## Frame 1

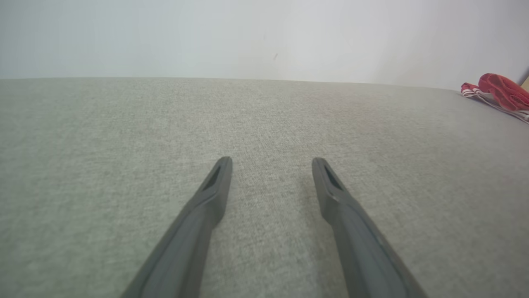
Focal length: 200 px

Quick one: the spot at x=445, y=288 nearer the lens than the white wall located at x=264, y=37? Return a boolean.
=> true
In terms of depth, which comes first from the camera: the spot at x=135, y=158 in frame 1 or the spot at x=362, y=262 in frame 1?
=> the spot at x=362, y=262 in frame 1
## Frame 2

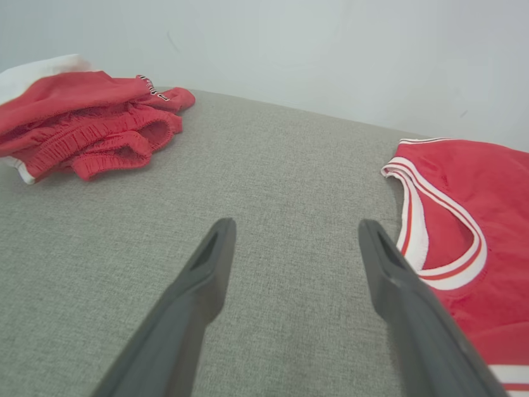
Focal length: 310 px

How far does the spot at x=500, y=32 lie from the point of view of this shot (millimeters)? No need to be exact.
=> about 492 mm
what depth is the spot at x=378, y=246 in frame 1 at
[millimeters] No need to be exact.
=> about 62 mm
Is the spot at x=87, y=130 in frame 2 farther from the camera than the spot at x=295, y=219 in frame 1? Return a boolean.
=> true
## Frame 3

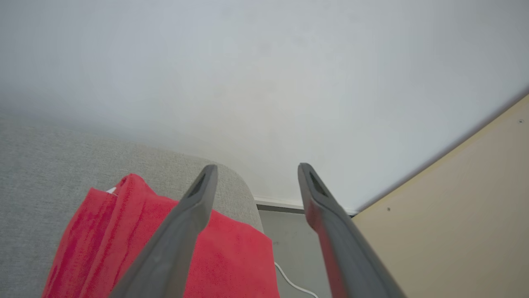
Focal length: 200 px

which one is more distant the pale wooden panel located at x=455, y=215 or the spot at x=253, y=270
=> the pale wooden panel located at x=455, y=215
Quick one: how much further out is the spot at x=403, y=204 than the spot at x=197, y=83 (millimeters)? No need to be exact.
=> about 390 mm
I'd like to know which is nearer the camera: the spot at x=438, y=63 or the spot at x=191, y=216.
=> the spot at x=191, y=216
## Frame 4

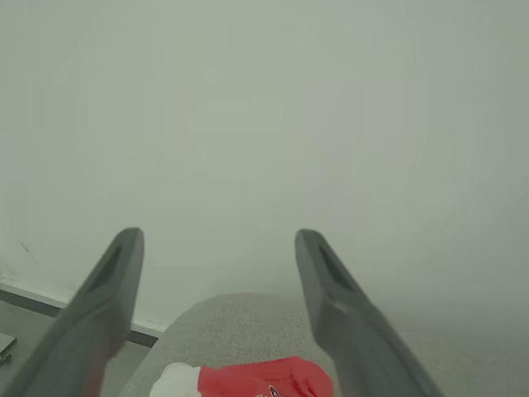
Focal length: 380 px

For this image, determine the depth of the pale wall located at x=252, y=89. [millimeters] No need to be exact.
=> about 456 mm
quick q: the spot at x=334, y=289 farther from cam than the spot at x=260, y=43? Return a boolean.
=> false
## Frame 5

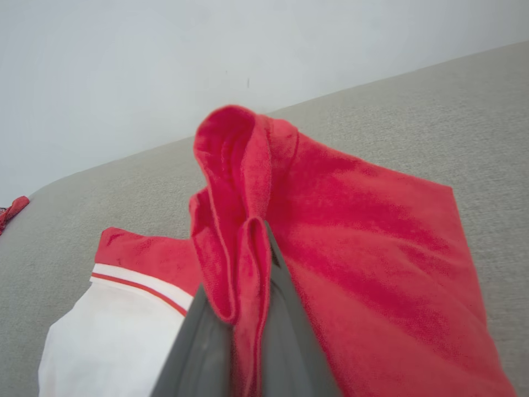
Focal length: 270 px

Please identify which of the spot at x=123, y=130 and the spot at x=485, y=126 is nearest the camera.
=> the spot at x=485, y=126
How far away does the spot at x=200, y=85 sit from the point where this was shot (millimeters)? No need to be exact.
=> about 579 mm
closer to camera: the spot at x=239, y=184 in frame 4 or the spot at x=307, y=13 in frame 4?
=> the spot at x=307, y=13 in frame 4
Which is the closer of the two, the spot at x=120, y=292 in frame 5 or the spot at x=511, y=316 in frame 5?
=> the spot at x=511, y=316 in frame 5
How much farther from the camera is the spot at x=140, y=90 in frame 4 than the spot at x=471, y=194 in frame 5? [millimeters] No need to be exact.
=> 307 mm
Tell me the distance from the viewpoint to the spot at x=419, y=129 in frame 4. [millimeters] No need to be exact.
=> about 429 mm
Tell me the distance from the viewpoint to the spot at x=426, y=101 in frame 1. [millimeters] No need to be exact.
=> about 272 mm
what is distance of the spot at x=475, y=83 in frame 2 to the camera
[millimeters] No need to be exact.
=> about 539 mm
